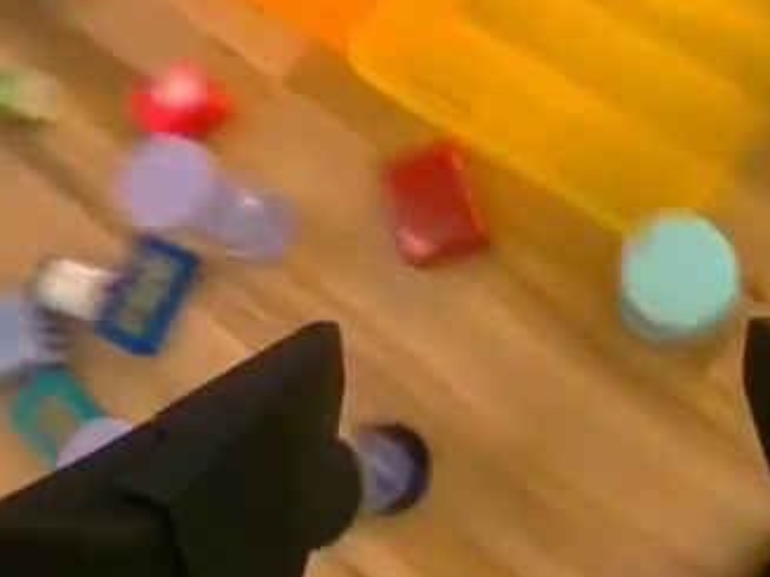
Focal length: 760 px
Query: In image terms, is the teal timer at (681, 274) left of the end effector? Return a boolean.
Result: False
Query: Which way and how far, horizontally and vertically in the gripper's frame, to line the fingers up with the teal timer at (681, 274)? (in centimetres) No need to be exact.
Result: It's 7 cm to the right and 7 cm down in the gripper's frame.
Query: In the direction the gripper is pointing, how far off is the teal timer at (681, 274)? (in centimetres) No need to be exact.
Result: 18 cm more.
